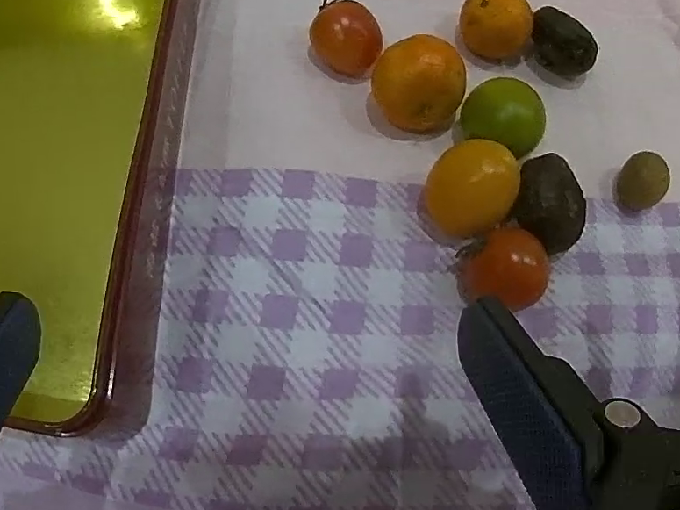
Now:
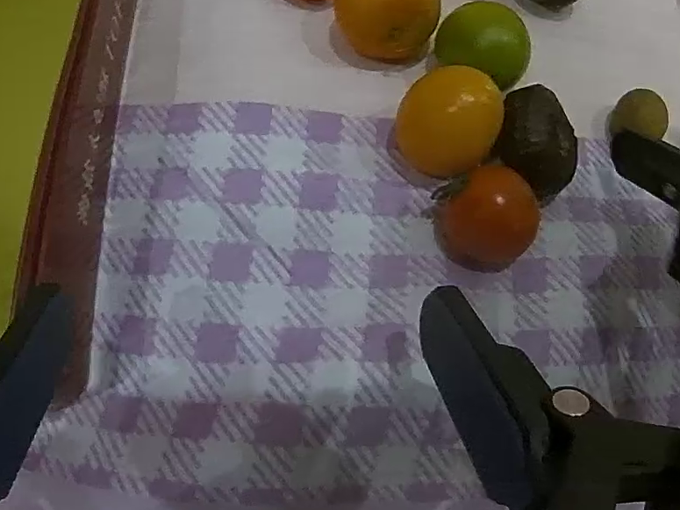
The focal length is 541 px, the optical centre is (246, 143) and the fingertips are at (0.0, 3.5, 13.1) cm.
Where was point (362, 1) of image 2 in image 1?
[396, 79]
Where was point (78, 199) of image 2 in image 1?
[147, 256]
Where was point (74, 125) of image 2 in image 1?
[145, 189]
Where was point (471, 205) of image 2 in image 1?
[490, 261]
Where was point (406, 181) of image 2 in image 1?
[434, 240]
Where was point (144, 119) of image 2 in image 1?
[199, 183]
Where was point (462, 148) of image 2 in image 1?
[483, 212]
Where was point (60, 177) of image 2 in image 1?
[135, 237]
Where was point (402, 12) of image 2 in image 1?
[431, 91]
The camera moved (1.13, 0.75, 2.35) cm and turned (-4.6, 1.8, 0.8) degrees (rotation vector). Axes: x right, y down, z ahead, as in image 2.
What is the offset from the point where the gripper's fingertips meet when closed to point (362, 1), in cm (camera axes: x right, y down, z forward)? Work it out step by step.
Match in image 1: (396, 79)
Lens distortion: too large to triangulate
Depth ≈ 18.1 cm
Right of the camera ≈ 4.1 cm
Down from the camera ≈ -5.0 cm
Offset = (right, down, depth) - fingertips = (4.1, -5.0, 18.1) - (0.0, 3.5, 13.1) = (4.1, -8.5, 5.0) cm
Between the fingers? no
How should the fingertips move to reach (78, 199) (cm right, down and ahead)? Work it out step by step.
Match in image 1: (147, 256)
Lens distortion: small
With the camera's turn undone = (147, 256) rotated by (4.6, -1.8, -0.8) degrees = (132, 213)
Disparity in x = 132 - 78 = 54 px
Pixels from centre = 132 - 246 = -114 px
Depth = (focal length · move right - pixels from centre · move ahead) / disparity = (541 · 1.13 - (-114) · 2.35) / 54 = (611.33 - (-267.9)) / 54 = 879.23 / 54 = 16.3 cm
Right of the camera ≈ -5.3 cm
Down from the camera ≈ 1.8 cm
Offset = (right, down, depth) - fingertips = (-5.3, 1.8, 16.3) - (0.0, 3.5, 13.1) = (-5.3, -1.7, 3.2) cm
Between the fingers? no
